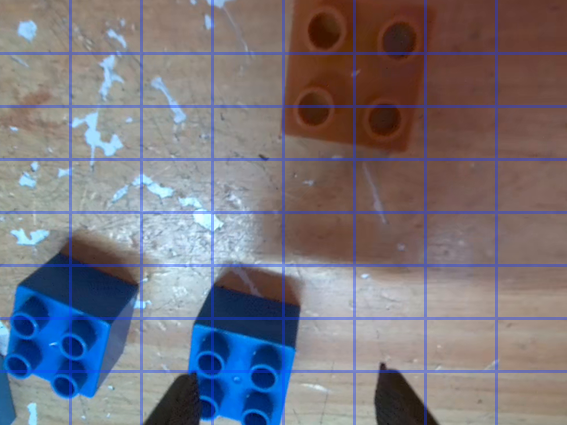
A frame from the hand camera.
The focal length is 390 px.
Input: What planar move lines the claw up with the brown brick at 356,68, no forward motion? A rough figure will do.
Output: Right: 1 centimeter, then up: 7 centimeters.
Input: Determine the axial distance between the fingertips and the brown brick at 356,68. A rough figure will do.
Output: 3 centimeters.
